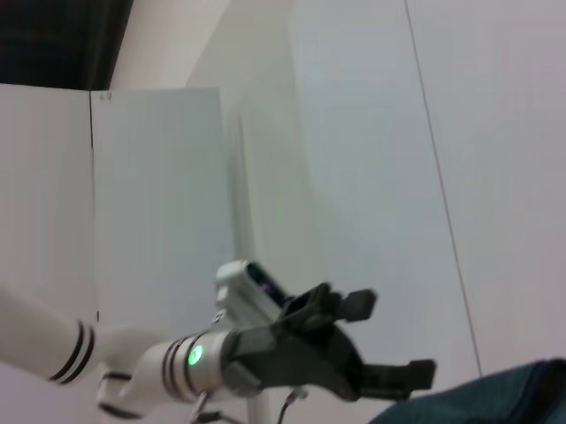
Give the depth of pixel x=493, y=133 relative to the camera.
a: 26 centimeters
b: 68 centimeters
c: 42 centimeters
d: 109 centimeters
b: 68 centimeters
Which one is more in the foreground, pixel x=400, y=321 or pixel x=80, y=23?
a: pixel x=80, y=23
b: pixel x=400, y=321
b: pixel x=400, y=321
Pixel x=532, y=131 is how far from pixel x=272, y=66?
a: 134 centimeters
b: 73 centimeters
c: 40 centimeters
b: 73 centimeters
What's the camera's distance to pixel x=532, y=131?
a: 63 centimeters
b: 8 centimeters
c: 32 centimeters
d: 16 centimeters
a: 63 centimeters
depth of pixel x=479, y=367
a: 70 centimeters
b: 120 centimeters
a: 70 centimeters
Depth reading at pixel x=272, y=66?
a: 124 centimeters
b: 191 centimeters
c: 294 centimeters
a: 124 centimeters
